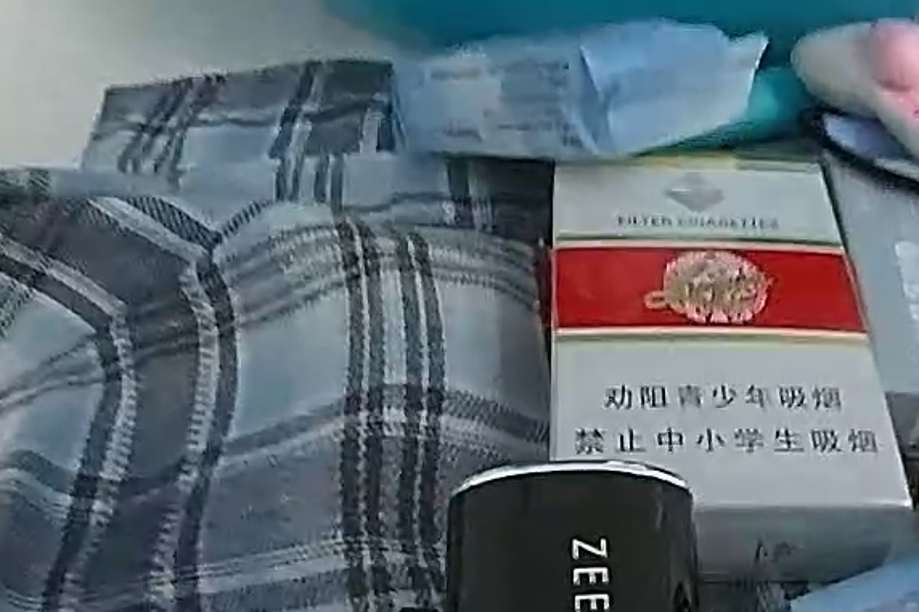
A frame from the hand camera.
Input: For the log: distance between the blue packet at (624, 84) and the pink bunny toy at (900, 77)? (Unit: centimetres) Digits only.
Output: 7.0
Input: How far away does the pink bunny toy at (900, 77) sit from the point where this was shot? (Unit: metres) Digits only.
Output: 0.201
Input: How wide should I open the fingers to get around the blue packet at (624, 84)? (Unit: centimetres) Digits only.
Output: 2.3
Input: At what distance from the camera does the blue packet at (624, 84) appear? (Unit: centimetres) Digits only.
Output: 17.1
